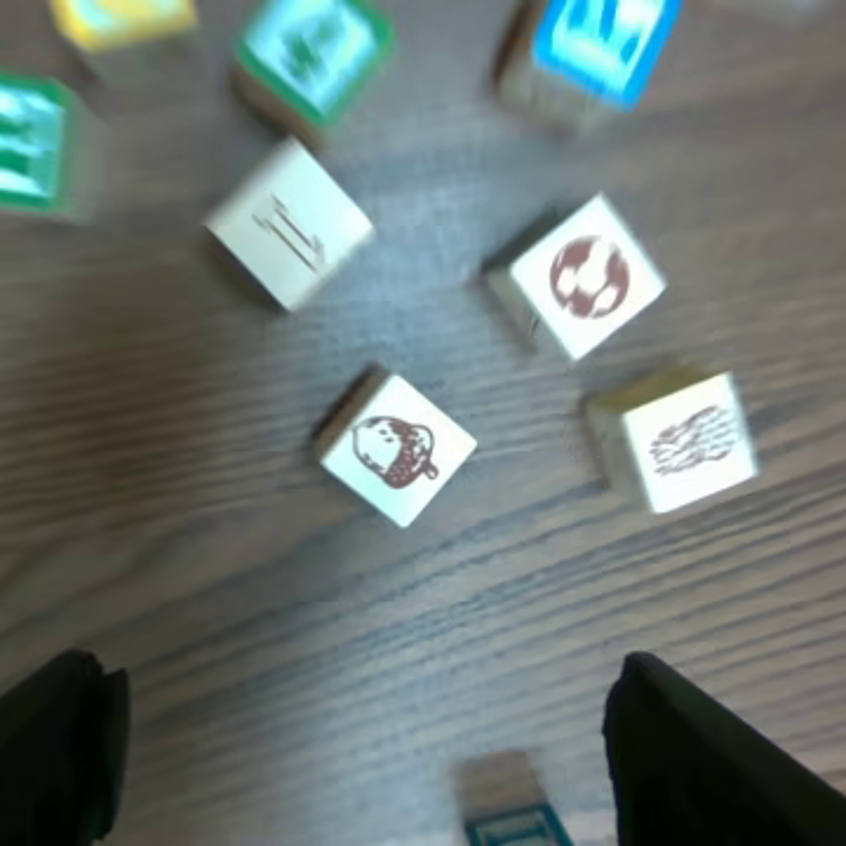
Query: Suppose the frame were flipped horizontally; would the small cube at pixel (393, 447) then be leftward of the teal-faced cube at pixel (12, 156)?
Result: yes
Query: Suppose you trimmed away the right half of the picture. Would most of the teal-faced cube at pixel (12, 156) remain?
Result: yes
